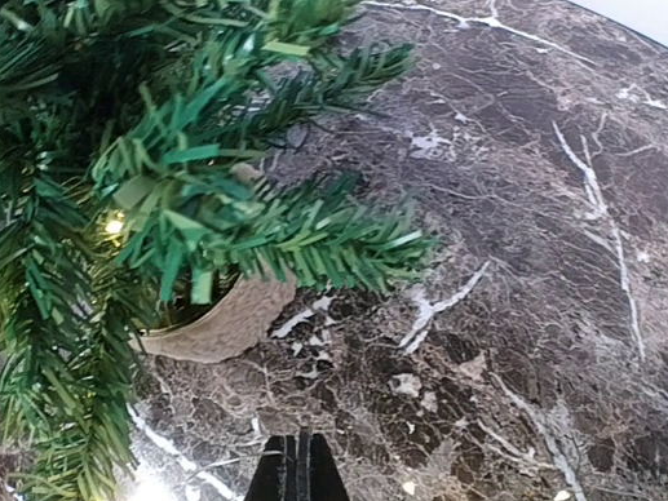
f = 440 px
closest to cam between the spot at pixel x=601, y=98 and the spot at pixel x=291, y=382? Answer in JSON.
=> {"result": "spot at pixel x=291, y=382"}
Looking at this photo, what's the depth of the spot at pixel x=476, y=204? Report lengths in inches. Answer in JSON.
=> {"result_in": 10.3}
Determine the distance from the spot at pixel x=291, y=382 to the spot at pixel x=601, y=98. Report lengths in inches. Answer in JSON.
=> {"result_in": 11.7}
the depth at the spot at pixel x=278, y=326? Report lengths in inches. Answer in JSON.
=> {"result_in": 9.8}
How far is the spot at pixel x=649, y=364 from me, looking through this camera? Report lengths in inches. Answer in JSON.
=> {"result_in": 7.7}
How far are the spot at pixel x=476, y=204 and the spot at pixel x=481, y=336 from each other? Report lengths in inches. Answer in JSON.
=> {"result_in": 3.3}
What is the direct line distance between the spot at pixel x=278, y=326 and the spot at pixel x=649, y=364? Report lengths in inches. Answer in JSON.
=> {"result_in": 8.3}
